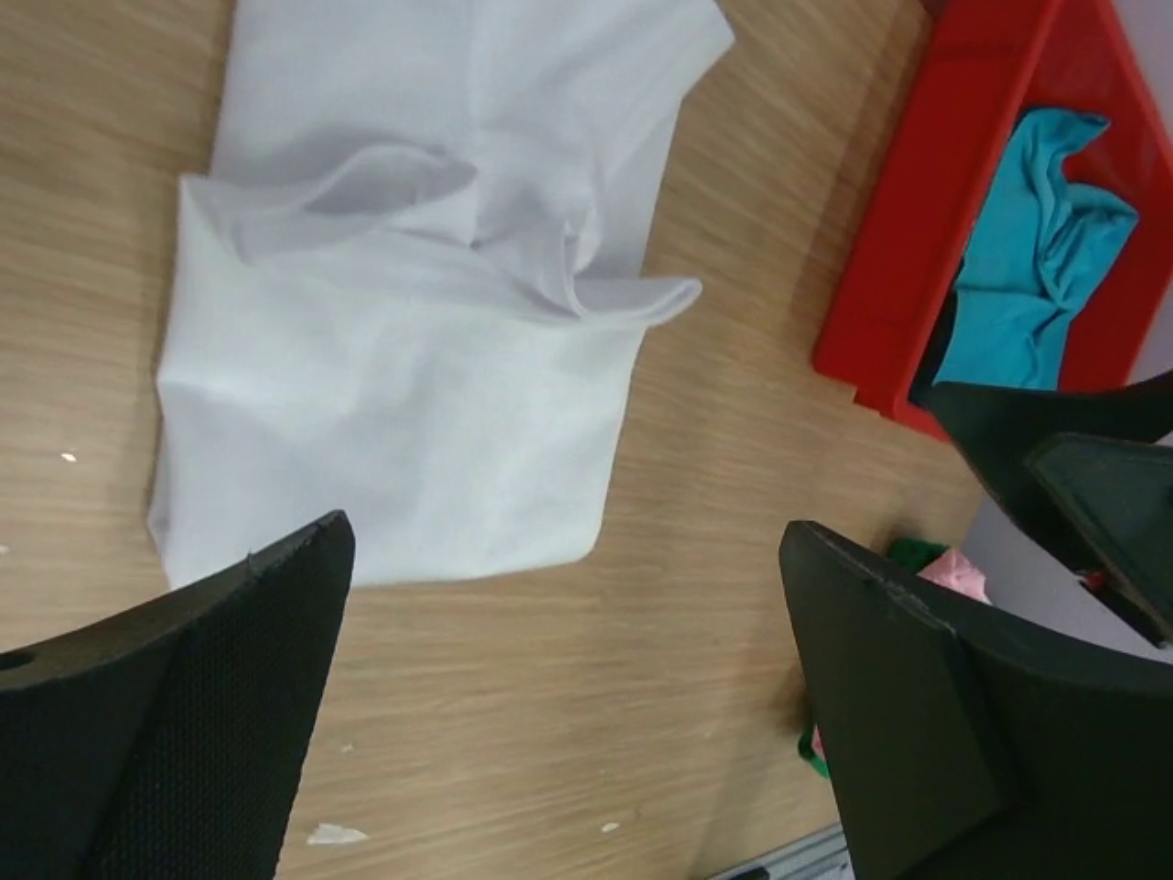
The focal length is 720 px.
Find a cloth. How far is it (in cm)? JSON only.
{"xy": [413, 310], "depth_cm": 29.1}
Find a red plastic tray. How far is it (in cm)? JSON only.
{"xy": [1003, 59], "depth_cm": 42.4}
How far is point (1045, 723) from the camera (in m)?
0.07
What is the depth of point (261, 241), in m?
0.24
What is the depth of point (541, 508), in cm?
36.7
